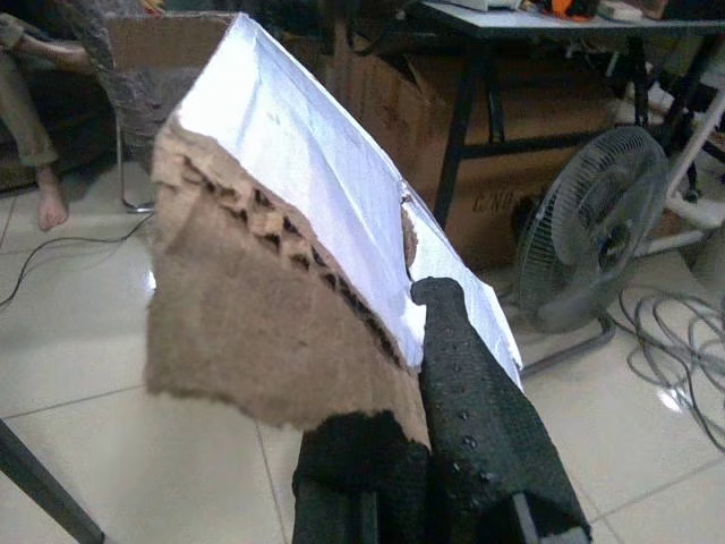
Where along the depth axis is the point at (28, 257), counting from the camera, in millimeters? 1172
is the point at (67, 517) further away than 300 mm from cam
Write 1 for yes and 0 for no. 1
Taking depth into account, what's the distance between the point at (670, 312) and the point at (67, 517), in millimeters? 1413
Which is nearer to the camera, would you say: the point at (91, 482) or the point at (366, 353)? point at (366, 353)
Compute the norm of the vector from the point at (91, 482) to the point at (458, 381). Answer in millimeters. 948
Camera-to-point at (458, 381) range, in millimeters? 74
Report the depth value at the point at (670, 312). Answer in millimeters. 1264
